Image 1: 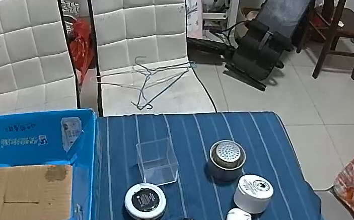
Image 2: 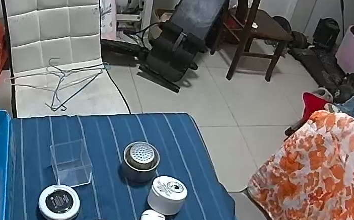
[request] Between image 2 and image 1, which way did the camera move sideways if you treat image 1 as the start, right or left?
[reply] Right.
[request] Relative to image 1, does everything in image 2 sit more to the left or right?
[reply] Left.
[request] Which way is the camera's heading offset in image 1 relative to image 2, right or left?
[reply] Left.
